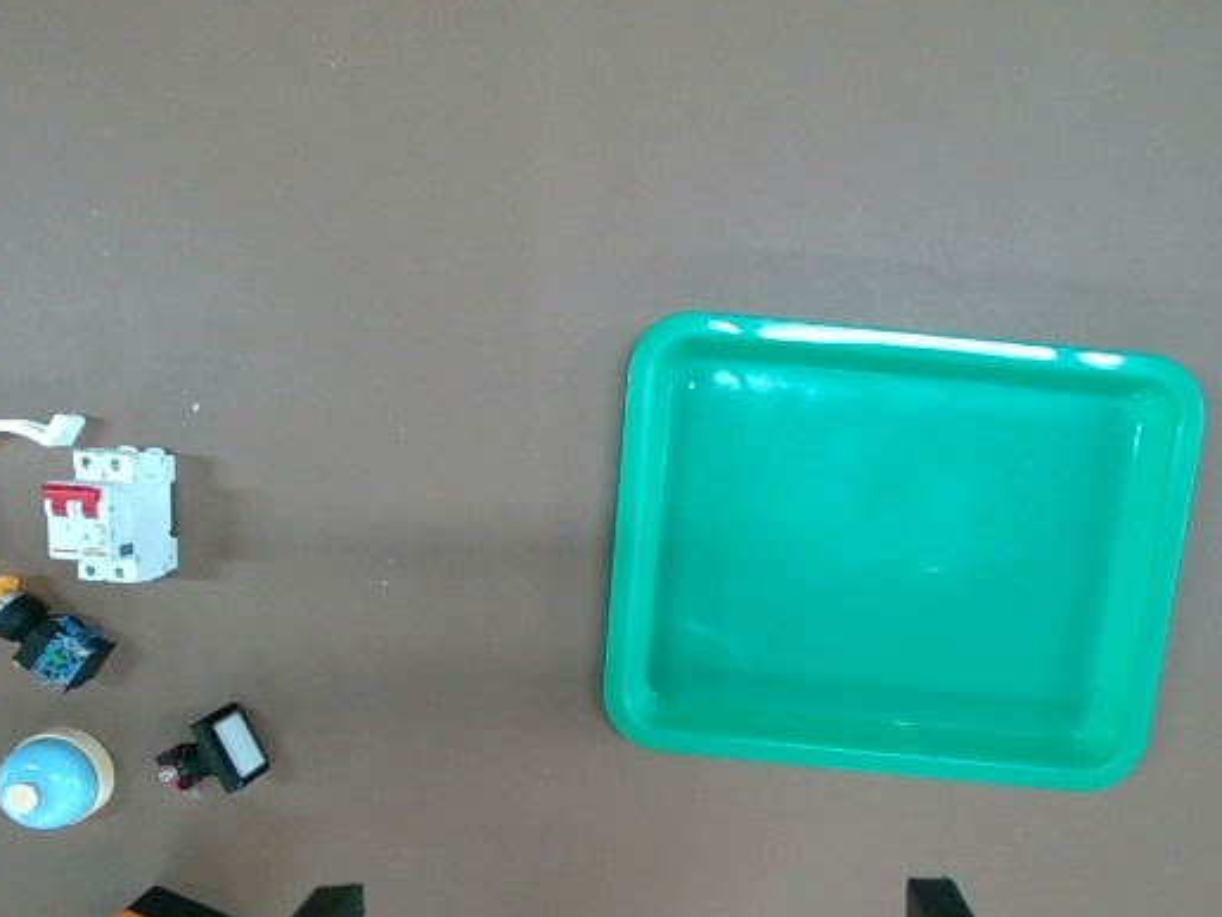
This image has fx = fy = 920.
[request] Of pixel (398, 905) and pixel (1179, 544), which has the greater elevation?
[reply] pixel (1179, 544)
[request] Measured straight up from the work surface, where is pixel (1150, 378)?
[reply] about 1.0 inches
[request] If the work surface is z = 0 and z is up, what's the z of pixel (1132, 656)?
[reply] about 0.7 inches
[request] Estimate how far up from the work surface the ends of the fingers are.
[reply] about 16.3 inches
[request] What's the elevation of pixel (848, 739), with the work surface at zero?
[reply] about 0.8 inches
